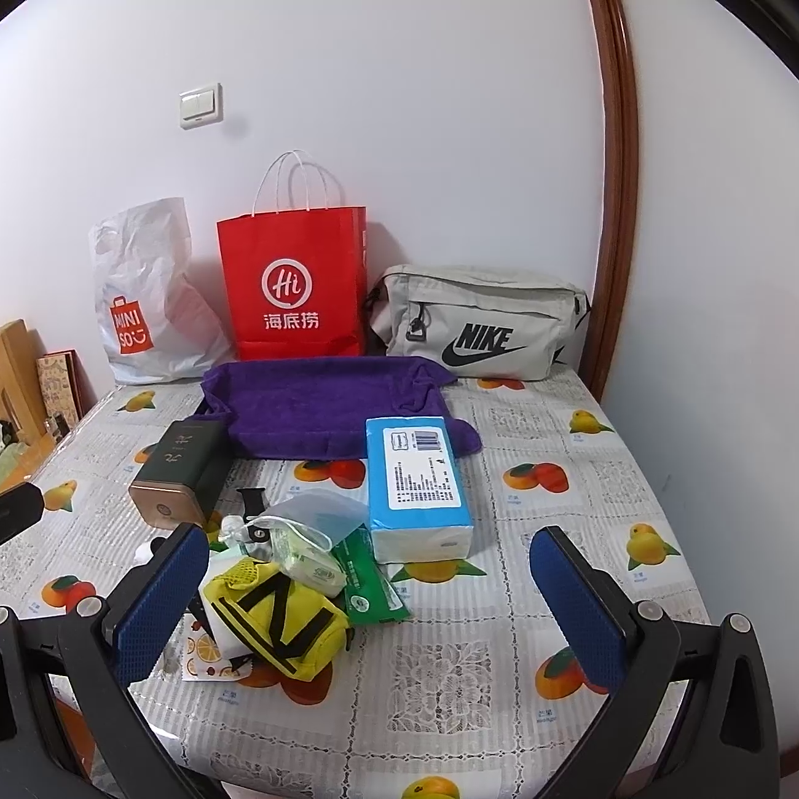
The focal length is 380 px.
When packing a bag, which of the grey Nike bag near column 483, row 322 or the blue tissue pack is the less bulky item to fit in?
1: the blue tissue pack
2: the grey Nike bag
1: the blue tissue pack
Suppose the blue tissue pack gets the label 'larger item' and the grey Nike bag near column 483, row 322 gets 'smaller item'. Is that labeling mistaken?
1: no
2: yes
2: yes
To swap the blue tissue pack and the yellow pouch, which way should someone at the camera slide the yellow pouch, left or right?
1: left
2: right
2: right
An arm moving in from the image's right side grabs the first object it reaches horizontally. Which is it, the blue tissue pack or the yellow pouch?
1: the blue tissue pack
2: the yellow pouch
1: the blue tissue pack
